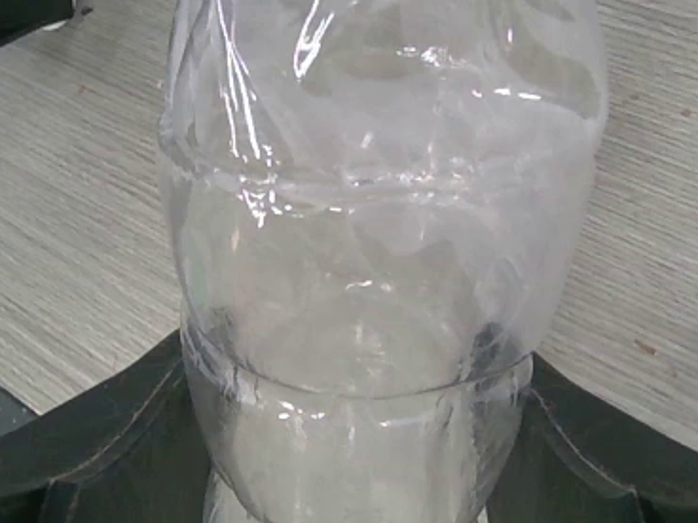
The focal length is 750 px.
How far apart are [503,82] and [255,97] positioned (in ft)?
0.151

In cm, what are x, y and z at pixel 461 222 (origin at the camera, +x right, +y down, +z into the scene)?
(2.0, -0.7, 13.0)

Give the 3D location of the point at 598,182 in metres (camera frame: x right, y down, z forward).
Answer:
(0.095, -0.030, 0.280)

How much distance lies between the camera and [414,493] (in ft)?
0.412

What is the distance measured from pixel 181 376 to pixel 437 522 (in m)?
0.051

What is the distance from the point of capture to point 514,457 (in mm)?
110

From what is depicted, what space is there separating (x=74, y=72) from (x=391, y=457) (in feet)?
1.062

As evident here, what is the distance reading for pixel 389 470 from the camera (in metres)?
0.124

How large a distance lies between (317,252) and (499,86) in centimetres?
4.7

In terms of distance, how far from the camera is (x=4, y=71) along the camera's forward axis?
39.9 centimetres

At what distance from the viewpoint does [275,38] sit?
13.4 centimetres

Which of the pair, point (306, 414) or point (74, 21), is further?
point (74, 21)

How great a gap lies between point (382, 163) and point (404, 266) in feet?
0.059

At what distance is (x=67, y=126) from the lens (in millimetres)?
380

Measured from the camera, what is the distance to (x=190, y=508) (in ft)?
0.386

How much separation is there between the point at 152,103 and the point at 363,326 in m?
0.270

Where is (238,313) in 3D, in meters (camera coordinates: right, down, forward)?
(-0.019, 0.009, 0.131)

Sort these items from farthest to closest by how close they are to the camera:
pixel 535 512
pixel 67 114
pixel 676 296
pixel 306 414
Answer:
1. pixel 67 114
2. pixel 676 296
3. pixel 306 414
4. pixel 535 512

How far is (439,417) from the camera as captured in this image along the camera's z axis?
0.125 metres

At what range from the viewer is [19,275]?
38.3 centimetres

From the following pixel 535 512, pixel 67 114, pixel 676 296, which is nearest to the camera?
pixel 535 512

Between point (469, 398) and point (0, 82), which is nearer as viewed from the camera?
point (469, 398)

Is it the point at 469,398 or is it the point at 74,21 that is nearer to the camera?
the point at 469,398
